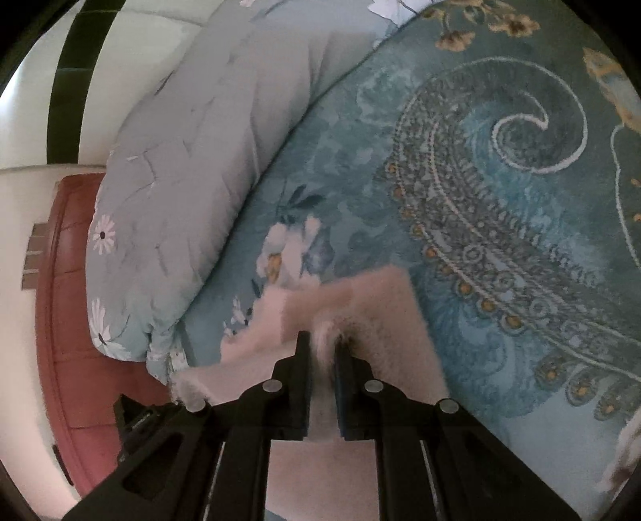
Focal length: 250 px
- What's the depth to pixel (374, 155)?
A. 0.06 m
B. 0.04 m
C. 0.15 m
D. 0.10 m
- C
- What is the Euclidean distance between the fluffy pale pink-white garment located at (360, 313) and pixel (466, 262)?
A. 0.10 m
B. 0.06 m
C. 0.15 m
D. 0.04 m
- B
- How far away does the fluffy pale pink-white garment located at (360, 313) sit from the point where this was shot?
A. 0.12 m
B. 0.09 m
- A
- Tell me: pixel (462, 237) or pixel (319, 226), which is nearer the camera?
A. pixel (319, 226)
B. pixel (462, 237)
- B
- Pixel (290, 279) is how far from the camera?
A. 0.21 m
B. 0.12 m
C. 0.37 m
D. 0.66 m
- A
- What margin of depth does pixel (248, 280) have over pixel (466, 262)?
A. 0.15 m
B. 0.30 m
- A
